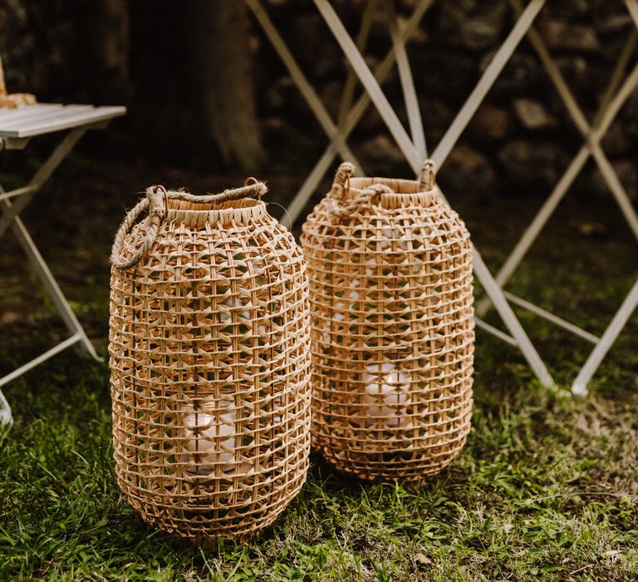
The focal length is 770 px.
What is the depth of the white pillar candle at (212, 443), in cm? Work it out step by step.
Endpoints: (205, 406), (206, 474)
True span ≈ 15.6 cm
Span in pixels = √((206 − 205)² + (474 − 406)²) = 68 px
Distance = focal length × true span / span in pixels = 770 × 15.6 / 68 = 176.6 cm
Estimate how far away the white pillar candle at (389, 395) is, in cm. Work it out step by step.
Endpoints: (388, 362), (388, 427)
True span ≈ 17.5 cm
Span in pixels = 427 − 362 = 65 px
Distance = focal length × true span / span in pixels = 770 × 17.5 / 65 = 207.3 cm
